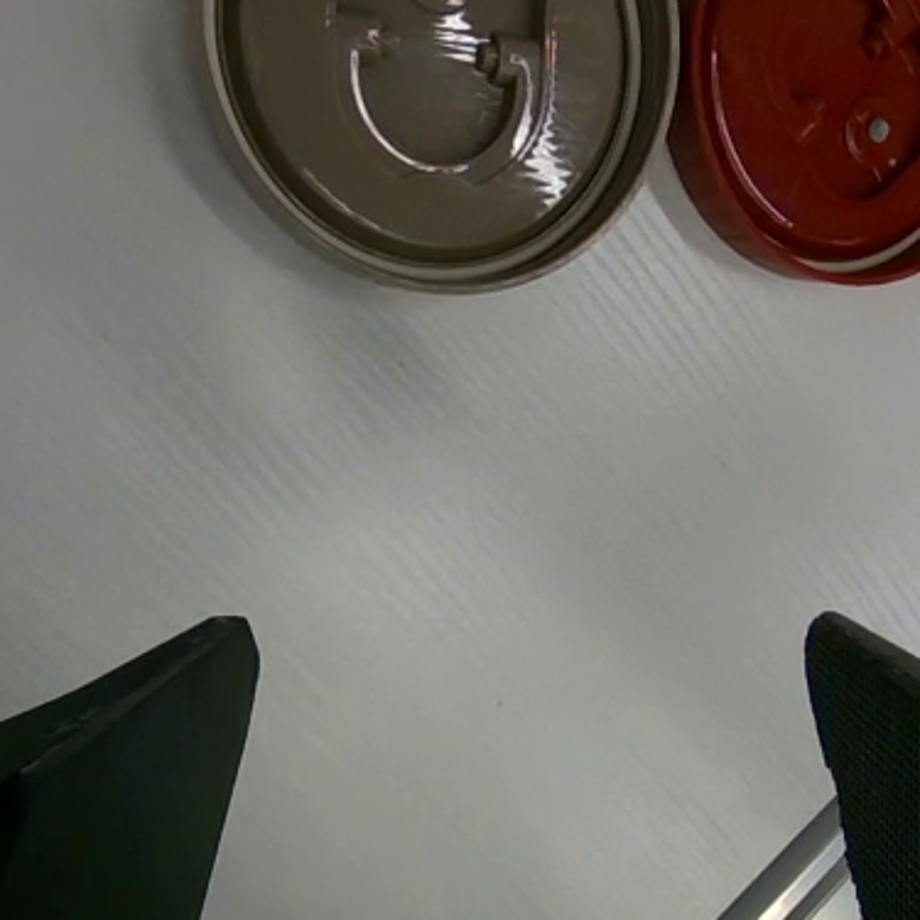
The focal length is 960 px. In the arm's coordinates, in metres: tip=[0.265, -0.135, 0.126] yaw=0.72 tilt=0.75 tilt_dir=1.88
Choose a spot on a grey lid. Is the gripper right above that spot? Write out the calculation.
Grey lid: pixel (445, 96)
Going straight down, the gripper lands at: (377, 509)
Gap right in the picture: about 0.019 m
Gap up in the picture: about 0.103 m
Picture right, in the arm's axes = (cos(yaw), sin(yaw)) = (cos(0.72), sin(0.72)) = (0.752, 0.659)
Picture up, in the arm's axes = (-sin(yaw), cos(yaw)) = (-0.659, 0.752)
Move = gap right * picture right + gap up * picture up = 0.019 * (0.752, 0.659) + 0.103 * (-0.659, 0.752) = (-0.054, 0.090) m
Target = tip + move = (0.265, -0.135) + (-0.054, 0.090) = (0.211, -0.045) m
Length of the move = sqrt((-0.054)^2 + 0.090^2) = 0.105 m
Lined up (within 0.02 m)? 0.105 >= 0.02, so no
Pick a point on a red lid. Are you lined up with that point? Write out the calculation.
Red lid: pixel (859, 60)
Going straight down, the gripper lands at: (377, 509)
Gap right in the picture: about 0.142 m
Gap up in the picture: about 0.122 m
Picture right, in the arm's axes = (cos(yaw), sin(yaw)) = (cos(0.72), sin(0.72)) = (0.752, 0.659)
Picture up, in the arm's axes = (-sin(yaw), cos(yaw)) = (-0.659, 0.752)
Move = gap right * picture right + gap up * picture up = 0.142 * (0.752, 0.659) + 0.122 * (-0.659, 0.752) = (0.026, 0.185) m
Target = tip + move = (0.265, -0.135) + (0.026, 0.185) = (0.291, 0.050) m
Length of the move = sqrt(0.026^2 + 0.185^2) = 0.187 m
Lined up (within 0.02 m)? 0.187 >= 0.02, so no
